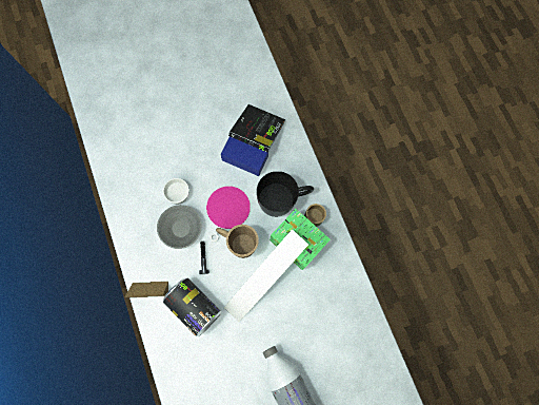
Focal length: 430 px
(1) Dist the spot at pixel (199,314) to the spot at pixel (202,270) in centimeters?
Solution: 10.8 centimetres
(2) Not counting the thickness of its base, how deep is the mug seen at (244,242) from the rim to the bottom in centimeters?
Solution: 7.1 centimetres
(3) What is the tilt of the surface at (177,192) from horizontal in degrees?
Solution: 0 deg
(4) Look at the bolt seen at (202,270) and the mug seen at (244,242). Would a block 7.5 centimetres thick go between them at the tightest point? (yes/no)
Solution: No
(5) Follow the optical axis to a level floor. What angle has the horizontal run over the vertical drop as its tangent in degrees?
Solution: 14 deg
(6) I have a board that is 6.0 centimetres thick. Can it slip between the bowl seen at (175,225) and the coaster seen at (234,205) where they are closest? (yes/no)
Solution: No
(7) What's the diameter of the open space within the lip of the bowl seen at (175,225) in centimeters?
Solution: 9.6 centimetres
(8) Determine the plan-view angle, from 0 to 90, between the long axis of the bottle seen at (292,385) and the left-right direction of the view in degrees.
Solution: 62 deg
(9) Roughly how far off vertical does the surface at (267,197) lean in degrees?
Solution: 90 deg
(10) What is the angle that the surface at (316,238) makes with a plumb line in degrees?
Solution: 90 deg
